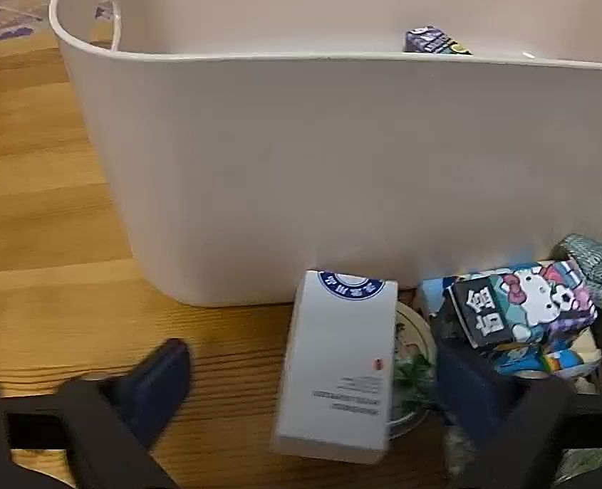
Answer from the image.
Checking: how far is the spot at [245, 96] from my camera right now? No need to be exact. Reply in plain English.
The spot at [245, 96] sits about 11 cm away.
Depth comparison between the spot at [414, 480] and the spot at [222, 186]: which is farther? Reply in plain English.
That's the spot at [414, 480].
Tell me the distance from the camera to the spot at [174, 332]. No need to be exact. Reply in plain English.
Roughly 20 cm from the viewpoint.
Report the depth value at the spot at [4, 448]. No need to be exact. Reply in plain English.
7 cm or so.
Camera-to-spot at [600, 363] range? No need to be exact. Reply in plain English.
Somewhere near 17 cm.
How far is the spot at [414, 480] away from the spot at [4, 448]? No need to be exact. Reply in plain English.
Just about 14 cm.
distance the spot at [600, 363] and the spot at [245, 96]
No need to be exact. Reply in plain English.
About 15 cm.
